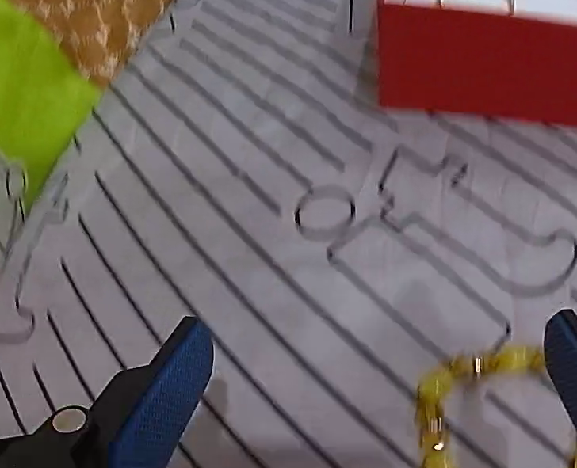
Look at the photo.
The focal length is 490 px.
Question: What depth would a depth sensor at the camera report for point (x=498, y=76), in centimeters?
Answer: 20.4

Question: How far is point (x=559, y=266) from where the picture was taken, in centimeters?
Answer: 17.8

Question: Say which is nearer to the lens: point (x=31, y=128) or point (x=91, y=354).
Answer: point (x=91, y=354)

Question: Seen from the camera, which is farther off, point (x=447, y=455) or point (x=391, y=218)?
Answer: point (x=391, y=218)

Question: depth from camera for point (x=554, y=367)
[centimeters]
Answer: 10.0

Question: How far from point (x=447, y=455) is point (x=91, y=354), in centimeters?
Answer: 14.3

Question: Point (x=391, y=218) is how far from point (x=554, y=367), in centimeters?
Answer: 11.4

